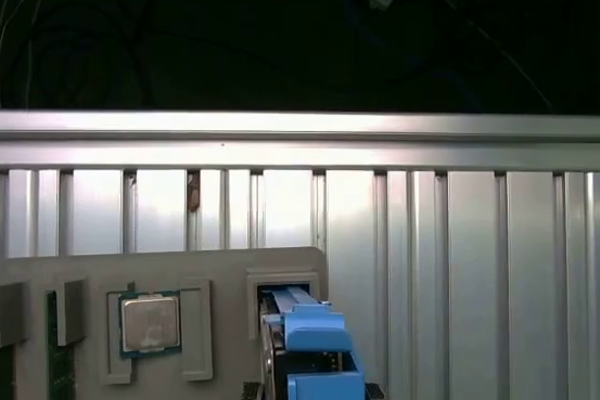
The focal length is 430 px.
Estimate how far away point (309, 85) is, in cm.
112.0
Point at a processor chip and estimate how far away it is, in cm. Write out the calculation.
Pixel: (151, 331)
Edges: (149, 294), (151, 353)
Size in pixels = √((151 − 149)² + (353 − 294)²) = 59 px
True size ≈ 3.4 cm
Depth = focal length × true size ÷ size in pixels = 430 × 3.4 ÷ 59 = 24.8 cm
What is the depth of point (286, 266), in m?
0.265
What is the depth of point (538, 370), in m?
0.277
